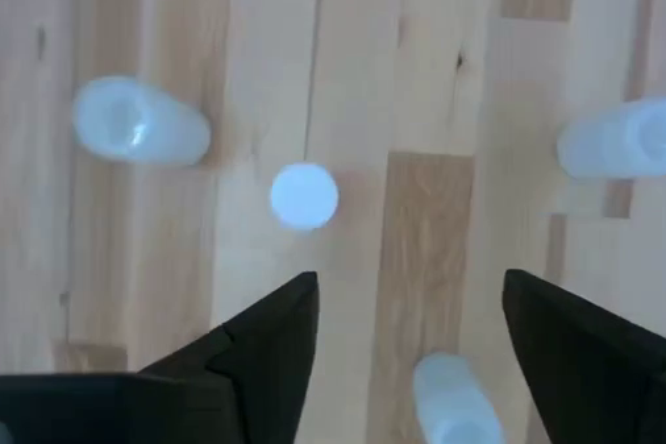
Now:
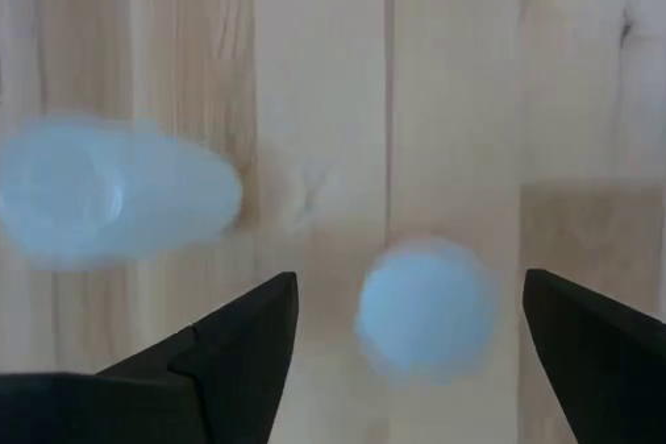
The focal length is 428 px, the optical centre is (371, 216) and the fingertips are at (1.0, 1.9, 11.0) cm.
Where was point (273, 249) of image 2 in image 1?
[228, 179]
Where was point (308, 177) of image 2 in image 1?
[255, 130]
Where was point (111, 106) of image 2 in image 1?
[123, 66]
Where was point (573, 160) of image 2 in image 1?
[422, 138]
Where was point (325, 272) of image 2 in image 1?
[262, 196]
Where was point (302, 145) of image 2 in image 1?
[253, 109]
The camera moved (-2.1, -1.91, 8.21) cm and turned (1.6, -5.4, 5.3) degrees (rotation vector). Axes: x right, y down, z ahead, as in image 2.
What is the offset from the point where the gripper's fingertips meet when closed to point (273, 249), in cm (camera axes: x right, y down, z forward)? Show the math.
In image 1: (228, 179)
Lens distortion: small
Without the rotation = (228, 179) rotated by (-1.6, 5.4, -5.3) degrees = (270, 203)
Shift in y = 203 - 249 = -46 px
Pixels from centre = 203 - 216 = -13 px
Depth = (focal length * move down - pixels from centre * move ahead) / shift = (428 * (-1.91) - (-13) * 8.21) / (-46) = (-817.48 - (-106.73)) / (-46) = -710.75 / (-46) = 15.5 cm
Right of the camera = (x - centre x) * depth / focal length = (273 - 371) * 15.5 / 428 = -3.5 cm
Down from the camera = (y - centre y) * depth / focal length = (249 - 216) * 15.5 / 428 = 1.2 cm
From the fingertips = (right, down, depth) - fingertips = (-3.5, 1.2, 15.5) - (1.0, 1.9, 11.0) = (-4.5, -0.7, 4.5) cm
Between the fingers? no
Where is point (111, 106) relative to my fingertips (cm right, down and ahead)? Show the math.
In image 1: (123, 66)
Lens distortion: small
Without the rotation = (123, 66) rotated by (-1.6, 5.4, -5.3) degrees = (165, 107)
Shift in x = 165 - 111 = 54 px
Pixels from centre = 165 - 371 = -206 px
Depth = (focal length * move right - pixels from centre * move ahead) / shift = (428 * (-2.1) - (-206) * 8.21) / 54 = (-898.8 - (-1691.26)) / 54 = 792.46 / 54 = 14.7 cm
Right of the camera = (x - centre x) * depth / focal length = (111 - 371) * 14.7 / 428 = -8.9 cm
Down from the camera = (y - centre y) * depth / focal length = (106 - 216) * 14.7 / 428 = -3.8 cm
From the fingertips = (right, down, depth) - fingertips = (-8.9, -3.8, 14.7) - (1.0, 1.9, 11.0) = (-9.9, -5.7, 3.7) cm
Between the fingers? no
